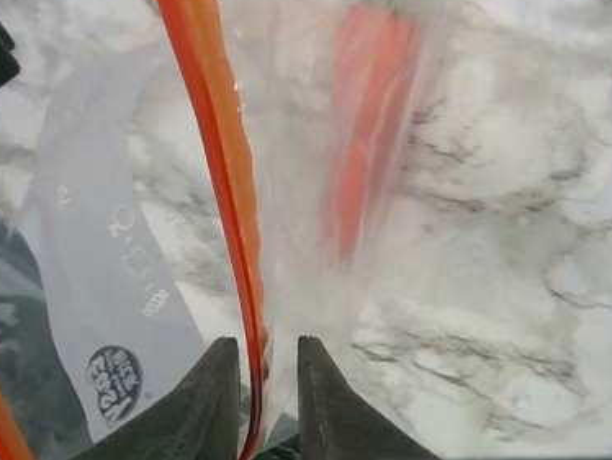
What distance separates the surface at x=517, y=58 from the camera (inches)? 12.9in
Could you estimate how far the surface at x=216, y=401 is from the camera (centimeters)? 10.2cm
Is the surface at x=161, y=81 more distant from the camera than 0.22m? yes
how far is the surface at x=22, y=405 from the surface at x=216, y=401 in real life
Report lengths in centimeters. 39.8cm
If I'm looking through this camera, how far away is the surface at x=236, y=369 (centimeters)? 12.1cm
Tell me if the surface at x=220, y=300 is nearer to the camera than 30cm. no
